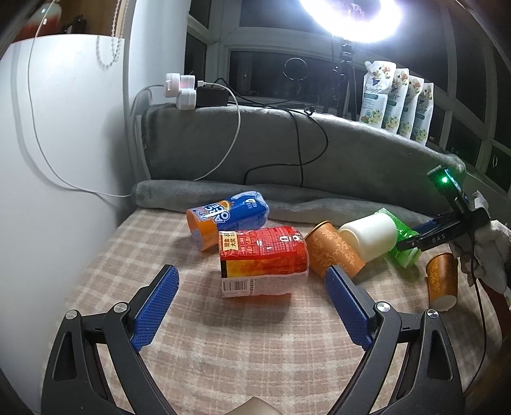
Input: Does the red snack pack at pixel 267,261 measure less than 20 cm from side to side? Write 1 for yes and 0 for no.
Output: 1
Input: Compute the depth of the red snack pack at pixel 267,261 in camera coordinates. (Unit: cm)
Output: 19.4
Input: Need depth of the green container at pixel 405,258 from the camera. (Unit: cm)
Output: 25.0
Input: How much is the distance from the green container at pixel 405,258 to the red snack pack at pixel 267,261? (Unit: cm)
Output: 25.1
